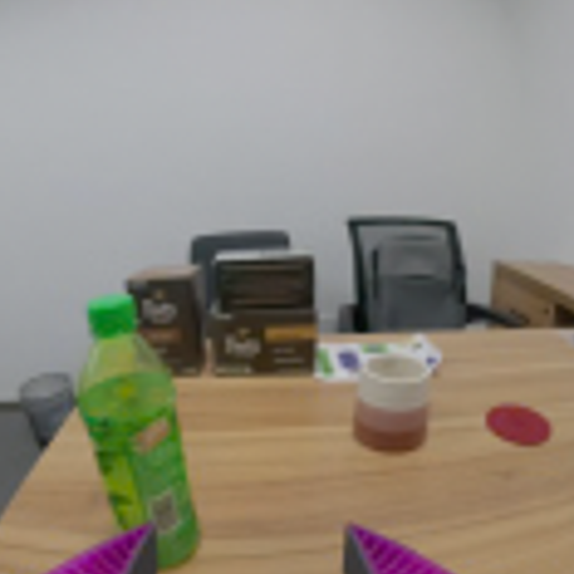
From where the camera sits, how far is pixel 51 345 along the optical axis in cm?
185.7

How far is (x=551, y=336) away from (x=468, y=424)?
16.34 inches

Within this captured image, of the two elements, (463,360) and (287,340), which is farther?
(463,360)

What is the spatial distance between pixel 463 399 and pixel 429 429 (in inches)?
3.63

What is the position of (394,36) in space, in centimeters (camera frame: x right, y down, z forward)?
(49.2, -112.7, 160.7)

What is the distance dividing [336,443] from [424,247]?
1.046 m

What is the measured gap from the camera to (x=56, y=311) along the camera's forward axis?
1.818 m

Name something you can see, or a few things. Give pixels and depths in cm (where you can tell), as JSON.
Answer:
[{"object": "clear cup", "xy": [399, 394]}, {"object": "small red disc", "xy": [522, 424], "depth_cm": 43.1}, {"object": "wooden table", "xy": [434, 502], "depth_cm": 32.5}, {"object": "green bottle", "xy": [139, 434], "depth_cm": 23.0}]

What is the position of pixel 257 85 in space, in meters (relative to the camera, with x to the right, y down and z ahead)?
(-0.103, -0.847, 1.646)

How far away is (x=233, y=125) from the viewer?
66.16 inches

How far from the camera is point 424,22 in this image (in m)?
1.587

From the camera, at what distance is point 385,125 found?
1706 millimetres

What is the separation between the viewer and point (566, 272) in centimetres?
135.4

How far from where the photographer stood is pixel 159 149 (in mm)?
1685

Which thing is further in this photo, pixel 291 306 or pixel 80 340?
pixel 80 340

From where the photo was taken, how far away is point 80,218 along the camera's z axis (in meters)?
1.730

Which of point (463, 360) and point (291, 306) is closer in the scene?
point (291, 306)

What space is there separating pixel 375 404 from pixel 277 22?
1732 mm
